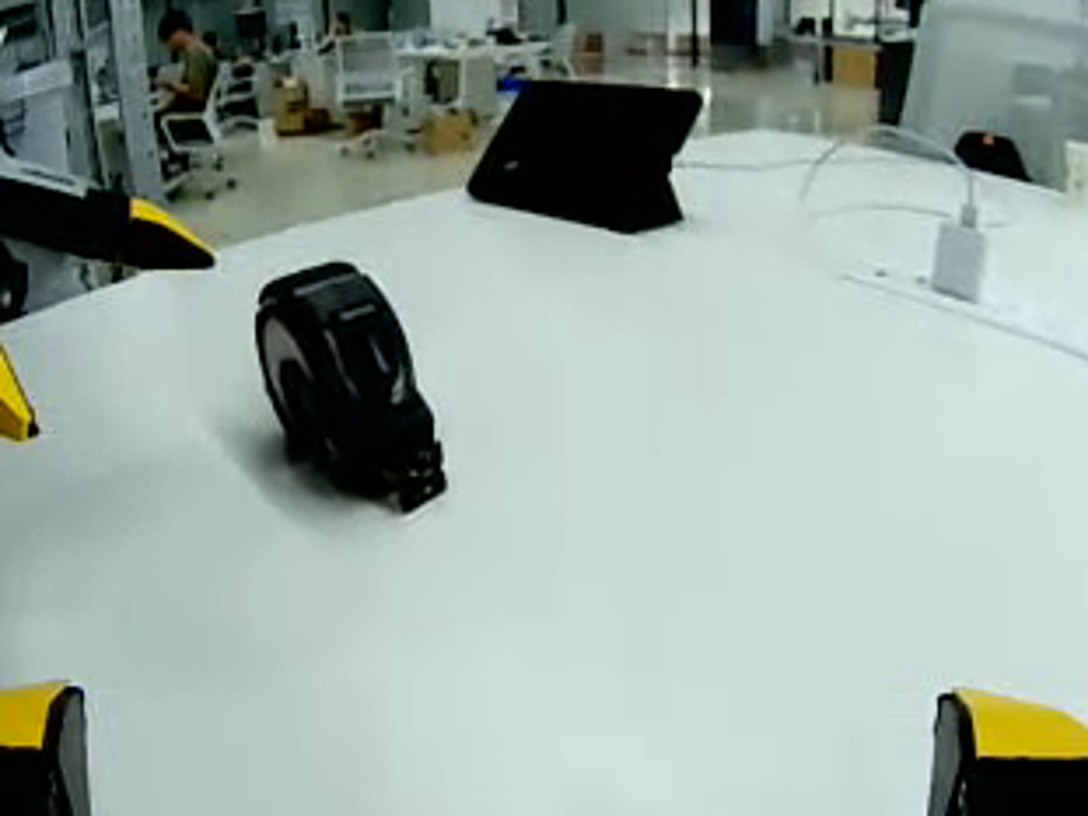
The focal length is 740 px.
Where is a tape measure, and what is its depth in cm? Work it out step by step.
Pixel: (351, 369)
Endpoints: (303, 272), (383, 500)
Apparent size = √((383 − 303)² + (500 − 272)²) = 242 px
True size ≈ 10.1 cm
Distance = focal length × true size / apparent size = 740 × 10.1 / 242 = 30.9 cm
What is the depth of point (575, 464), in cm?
32.2
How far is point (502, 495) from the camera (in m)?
0.302
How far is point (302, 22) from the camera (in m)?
5.072
